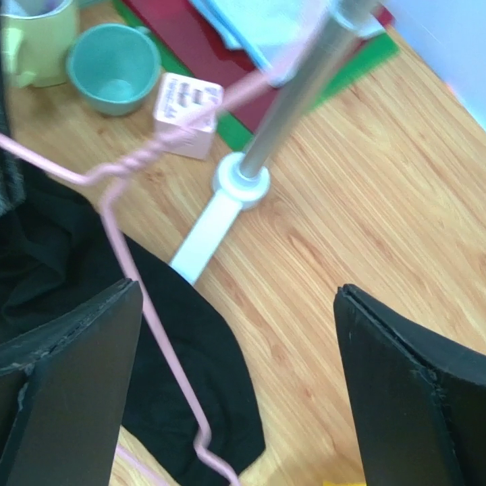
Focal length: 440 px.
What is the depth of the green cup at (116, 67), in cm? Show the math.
True size ≈ 9.2 cm
Opposite edges: (76, 87), (157, 47)
Size in pixels = √((157 - 76)² + (87 - 47)²) = 90 px
Depth = focal length · true size / size in pixels = 440 · 9.2 / 90 = 45.0 cm
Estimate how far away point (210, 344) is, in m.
0.41
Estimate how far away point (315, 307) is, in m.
0.47
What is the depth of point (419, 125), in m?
0.58
